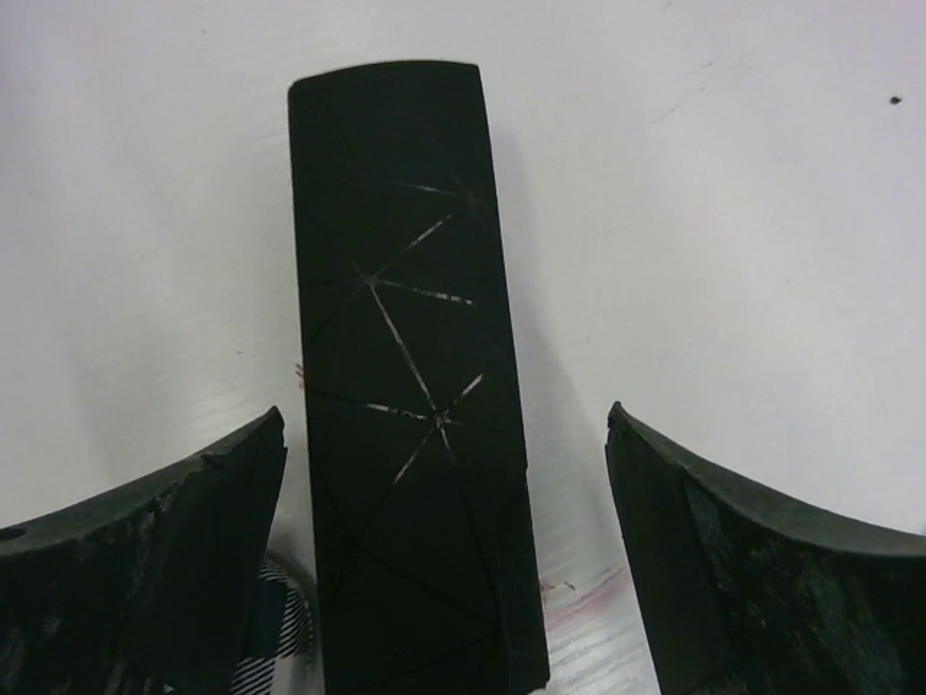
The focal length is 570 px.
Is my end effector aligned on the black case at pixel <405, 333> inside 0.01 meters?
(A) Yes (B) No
B
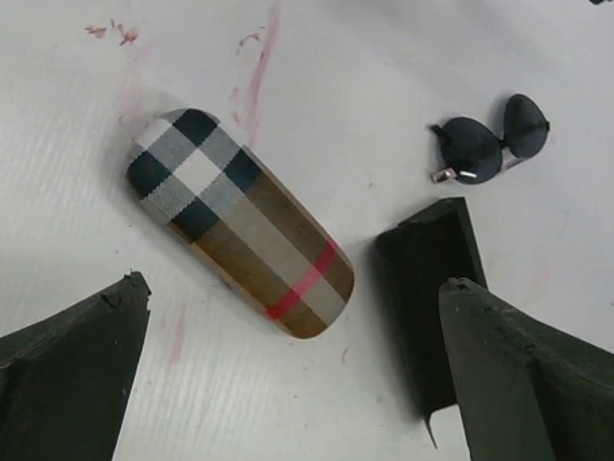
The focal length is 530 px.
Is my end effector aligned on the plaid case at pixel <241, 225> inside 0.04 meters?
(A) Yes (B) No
B
